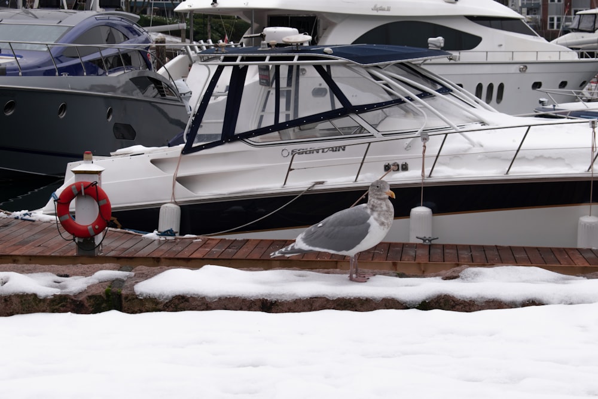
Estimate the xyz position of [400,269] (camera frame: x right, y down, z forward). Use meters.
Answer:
(0.93, 0.64, 6.57)

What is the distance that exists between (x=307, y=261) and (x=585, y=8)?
61.8 metres

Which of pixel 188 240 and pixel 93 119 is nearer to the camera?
pixel 188 240

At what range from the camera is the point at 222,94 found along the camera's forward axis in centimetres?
834

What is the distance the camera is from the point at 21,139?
47.3 feet

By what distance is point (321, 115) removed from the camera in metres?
7.84

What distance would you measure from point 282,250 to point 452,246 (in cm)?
238

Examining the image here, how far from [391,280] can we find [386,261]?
1.61 m

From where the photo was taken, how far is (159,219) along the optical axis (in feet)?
26.3

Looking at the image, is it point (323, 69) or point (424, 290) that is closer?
point (424, 290)

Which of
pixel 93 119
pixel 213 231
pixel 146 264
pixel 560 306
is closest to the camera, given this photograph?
pixel 560 306

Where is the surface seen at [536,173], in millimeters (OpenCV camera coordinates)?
(2373, -263, 7207)

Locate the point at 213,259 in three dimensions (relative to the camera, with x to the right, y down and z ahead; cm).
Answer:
(-81, 57, 686)

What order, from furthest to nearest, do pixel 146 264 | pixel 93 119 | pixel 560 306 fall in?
pixel 93 119 → pixel 146 264 → pixel 560 306

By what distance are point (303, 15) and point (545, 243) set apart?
9.47m

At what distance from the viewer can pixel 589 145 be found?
7.52 m

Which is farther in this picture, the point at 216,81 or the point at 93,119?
the point at 93,119

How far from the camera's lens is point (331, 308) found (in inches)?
181

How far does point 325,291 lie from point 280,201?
126 inches

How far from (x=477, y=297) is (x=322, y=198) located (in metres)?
3.34

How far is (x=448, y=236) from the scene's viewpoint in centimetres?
754

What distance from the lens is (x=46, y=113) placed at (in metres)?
14.4

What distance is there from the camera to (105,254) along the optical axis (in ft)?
23.2
